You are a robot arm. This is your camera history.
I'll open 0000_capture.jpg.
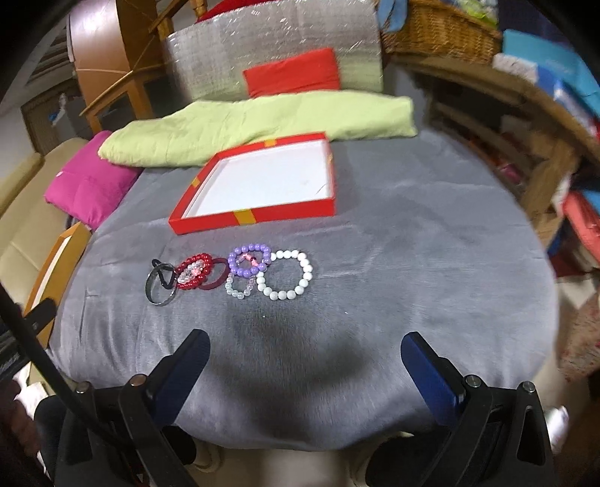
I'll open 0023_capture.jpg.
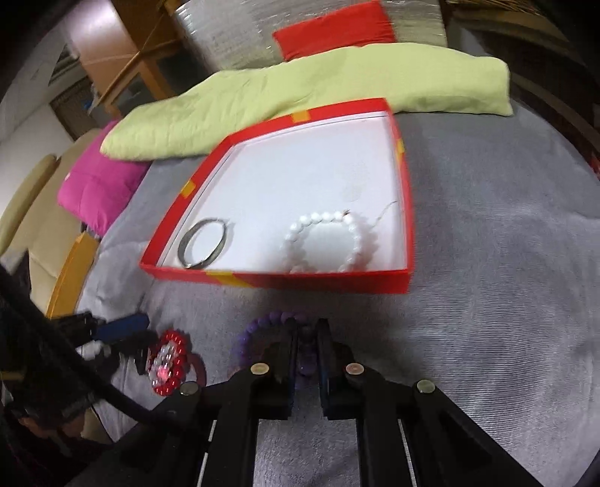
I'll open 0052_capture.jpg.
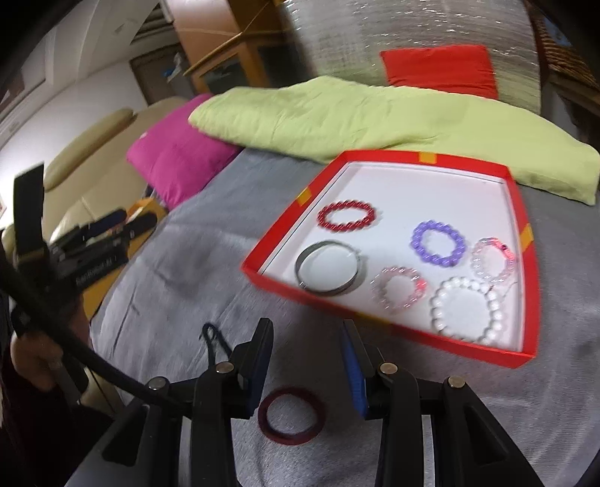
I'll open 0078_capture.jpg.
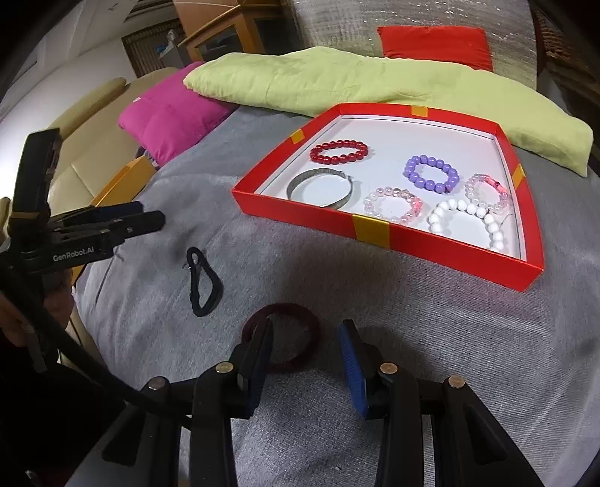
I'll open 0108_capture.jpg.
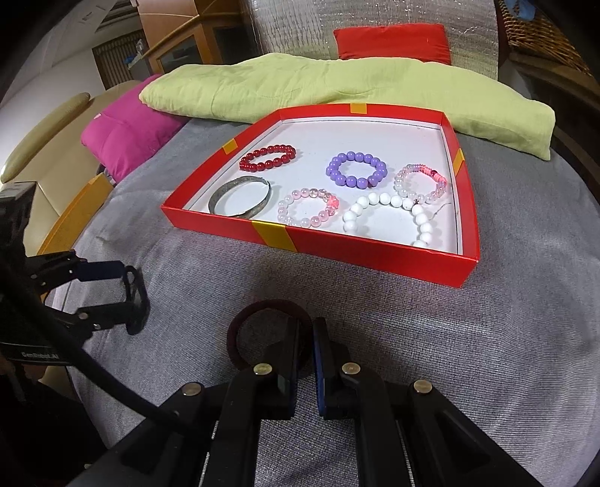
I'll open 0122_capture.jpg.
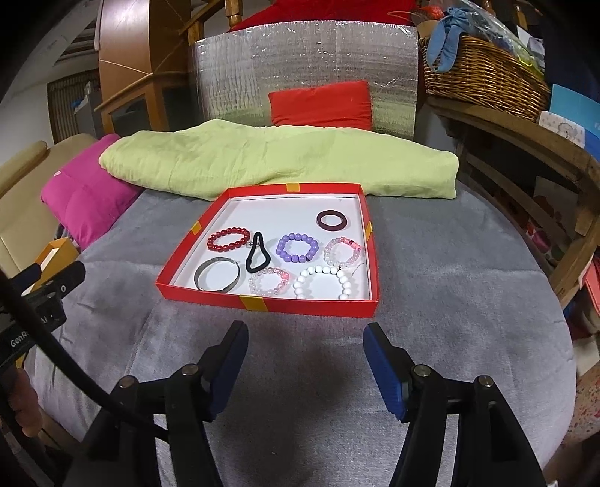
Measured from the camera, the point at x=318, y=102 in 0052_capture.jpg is 15.6 inches away.
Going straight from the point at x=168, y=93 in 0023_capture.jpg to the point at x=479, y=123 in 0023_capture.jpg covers 40.8 inches.
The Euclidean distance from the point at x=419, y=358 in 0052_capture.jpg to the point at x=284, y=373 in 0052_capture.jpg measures 4.1 inches.
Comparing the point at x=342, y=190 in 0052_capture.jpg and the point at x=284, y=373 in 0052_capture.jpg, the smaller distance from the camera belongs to the point at x=284, y=373 in 0052_capture.jpg.
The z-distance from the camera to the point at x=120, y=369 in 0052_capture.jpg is 9.1 inches.
